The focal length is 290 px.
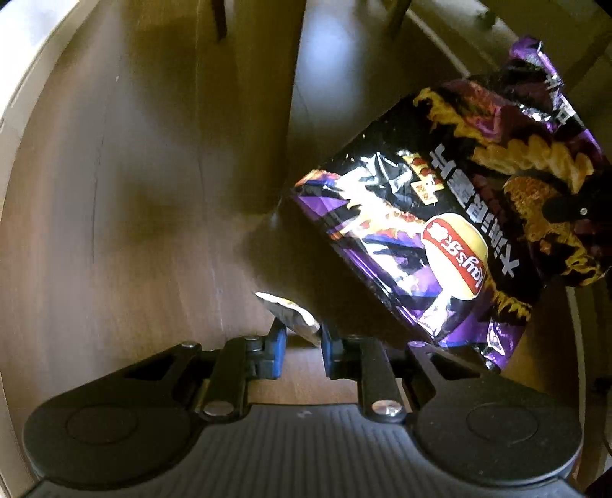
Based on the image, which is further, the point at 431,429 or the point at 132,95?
the point at 132,95

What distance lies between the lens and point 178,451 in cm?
4.3

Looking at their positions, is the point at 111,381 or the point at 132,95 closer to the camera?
the point at 111,381

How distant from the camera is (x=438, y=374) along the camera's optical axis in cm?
7.0

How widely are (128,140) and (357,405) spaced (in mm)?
424

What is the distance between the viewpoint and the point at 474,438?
0.143 ft

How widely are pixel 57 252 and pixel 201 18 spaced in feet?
1.680

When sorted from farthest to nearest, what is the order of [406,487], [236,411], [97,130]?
[97,130] → [236,411] → [406,487]

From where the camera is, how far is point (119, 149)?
0.324m

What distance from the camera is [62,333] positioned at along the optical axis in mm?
264

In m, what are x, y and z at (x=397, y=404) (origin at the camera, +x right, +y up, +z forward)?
(0.023, -0.036, 0.060)

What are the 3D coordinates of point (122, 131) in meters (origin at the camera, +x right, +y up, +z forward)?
(-0.266, 0.182, 0.332)

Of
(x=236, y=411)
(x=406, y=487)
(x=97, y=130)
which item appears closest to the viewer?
(x=406, y=487)

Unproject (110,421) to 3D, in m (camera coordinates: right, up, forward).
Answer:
(-0.044, -0.037, 0.045)

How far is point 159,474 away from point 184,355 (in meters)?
0.050

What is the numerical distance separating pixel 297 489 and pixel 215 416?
0.027 m

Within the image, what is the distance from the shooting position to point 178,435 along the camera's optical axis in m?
0.048

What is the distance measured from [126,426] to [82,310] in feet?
1.060

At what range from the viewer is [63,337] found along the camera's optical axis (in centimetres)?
26.3

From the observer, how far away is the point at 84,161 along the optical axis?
31.7 cm

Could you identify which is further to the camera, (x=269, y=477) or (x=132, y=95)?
(x=132, y=95)

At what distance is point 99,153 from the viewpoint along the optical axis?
0.320m
